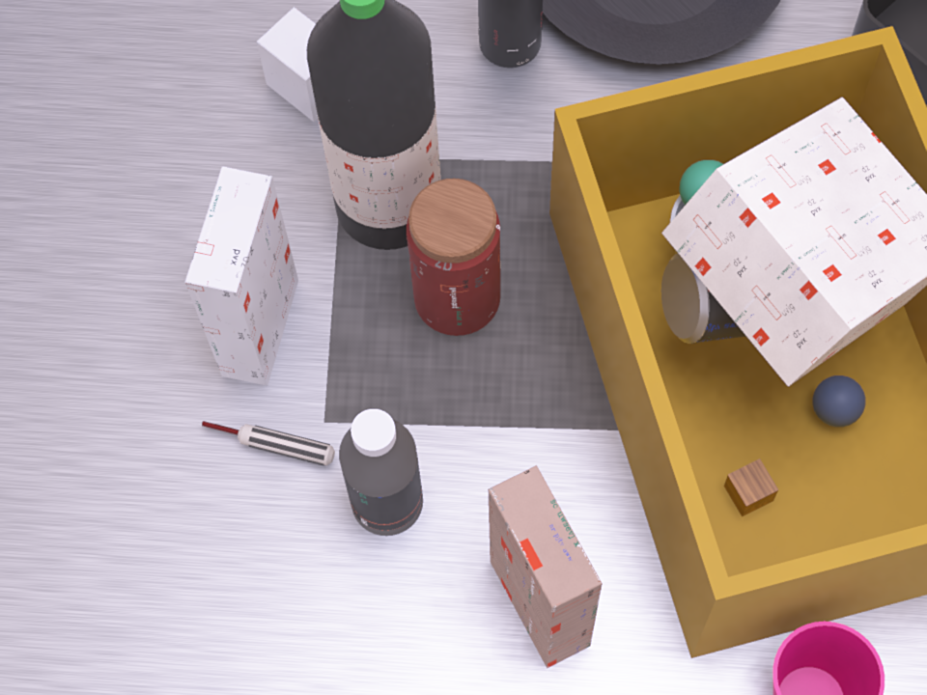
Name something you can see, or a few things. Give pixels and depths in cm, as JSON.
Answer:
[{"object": "jar", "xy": [455, 256], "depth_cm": 130.4}, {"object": "box", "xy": [807, 238], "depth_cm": 119.8}]

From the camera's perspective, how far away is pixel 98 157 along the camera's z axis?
1.507m

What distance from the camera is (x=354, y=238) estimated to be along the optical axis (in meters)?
1.471

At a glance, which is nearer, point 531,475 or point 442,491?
point 531,475

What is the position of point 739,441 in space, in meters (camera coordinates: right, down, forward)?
(0.212, 0.073, 1.396)

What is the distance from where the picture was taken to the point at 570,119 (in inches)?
51.86

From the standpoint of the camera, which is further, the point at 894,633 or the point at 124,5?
the point at 124,5

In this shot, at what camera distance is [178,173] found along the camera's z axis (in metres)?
1.500

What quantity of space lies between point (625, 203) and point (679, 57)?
0.457 feet

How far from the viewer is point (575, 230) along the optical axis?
1369 mm

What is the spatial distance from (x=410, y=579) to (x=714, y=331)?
29.6 cm

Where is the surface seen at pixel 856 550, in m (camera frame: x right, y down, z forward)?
(0.258, 0.133, 1.189)

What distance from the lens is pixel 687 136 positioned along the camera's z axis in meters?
1.389

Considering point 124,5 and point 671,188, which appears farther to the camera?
point 124,5

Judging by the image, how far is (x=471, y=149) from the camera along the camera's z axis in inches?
59.16

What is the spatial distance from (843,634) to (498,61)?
56.2 centimetres

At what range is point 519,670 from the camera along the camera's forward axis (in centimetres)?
133.5

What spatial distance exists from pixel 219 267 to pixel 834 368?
0.490m
